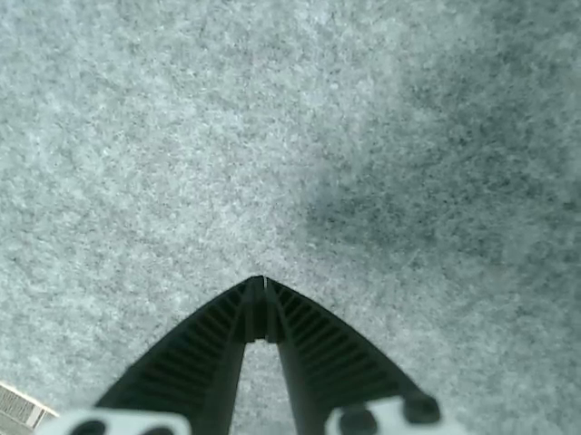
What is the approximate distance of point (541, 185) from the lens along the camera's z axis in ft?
0.464

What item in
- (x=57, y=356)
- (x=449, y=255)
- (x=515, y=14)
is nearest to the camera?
(x=515, y=14)

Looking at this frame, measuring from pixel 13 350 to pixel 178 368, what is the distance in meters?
0.129

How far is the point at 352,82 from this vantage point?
0.137 meters

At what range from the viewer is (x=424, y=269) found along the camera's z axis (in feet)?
0.500

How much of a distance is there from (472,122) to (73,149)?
0.462 feet

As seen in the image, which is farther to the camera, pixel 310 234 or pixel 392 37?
pixel 310 234

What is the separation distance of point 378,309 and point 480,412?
0.200 feet

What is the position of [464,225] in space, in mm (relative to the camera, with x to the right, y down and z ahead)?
(62, 2, 147)

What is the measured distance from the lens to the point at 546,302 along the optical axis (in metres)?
0.152

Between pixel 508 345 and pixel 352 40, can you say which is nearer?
pixel 352 40

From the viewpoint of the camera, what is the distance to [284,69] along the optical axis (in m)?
0.137

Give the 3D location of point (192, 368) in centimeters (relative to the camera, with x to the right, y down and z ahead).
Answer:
(-2.1, 3.2, 8.9)

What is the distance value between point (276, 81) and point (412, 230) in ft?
0.234

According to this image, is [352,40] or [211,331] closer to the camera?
[211,331]

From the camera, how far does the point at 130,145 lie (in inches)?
5.83

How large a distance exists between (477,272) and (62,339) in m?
0.168

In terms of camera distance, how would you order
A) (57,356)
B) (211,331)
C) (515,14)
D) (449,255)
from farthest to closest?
1. (57,356)
2. (449,255)
3. (515,14)
4. (211,331)

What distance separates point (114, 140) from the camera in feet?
0.486

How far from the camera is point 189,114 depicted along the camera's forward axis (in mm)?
144

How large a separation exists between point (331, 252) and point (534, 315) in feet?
0.261

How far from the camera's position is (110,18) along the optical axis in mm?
137

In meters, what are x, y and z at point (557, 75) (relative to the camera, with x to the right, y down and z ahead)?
(0.086, -0.046, 0.132)
